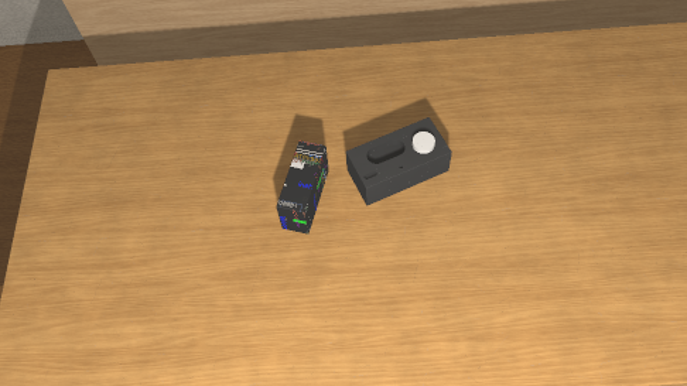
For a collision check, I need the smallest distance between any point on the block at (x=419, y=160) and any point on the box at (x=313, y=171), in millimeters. 33 mm
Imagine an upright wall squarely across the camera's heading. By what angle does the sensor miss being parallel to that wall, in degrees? 61 degrees
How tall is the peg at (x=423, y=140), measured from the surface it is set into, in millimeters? 11 mm
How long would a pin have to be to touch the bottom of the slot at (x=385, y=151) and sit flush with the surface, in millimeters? 16 mm
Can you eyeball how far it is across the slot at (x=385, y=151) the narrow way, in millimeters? 34 mm
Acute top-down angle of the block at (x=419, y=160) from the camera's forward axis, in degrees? 70 degrees
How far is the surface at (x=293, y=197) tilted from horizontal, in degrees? 0 degrees
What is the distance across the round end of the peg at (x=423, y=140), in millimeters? 39 mm
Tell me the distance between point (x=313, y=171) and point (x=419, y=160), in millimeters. 182 mm
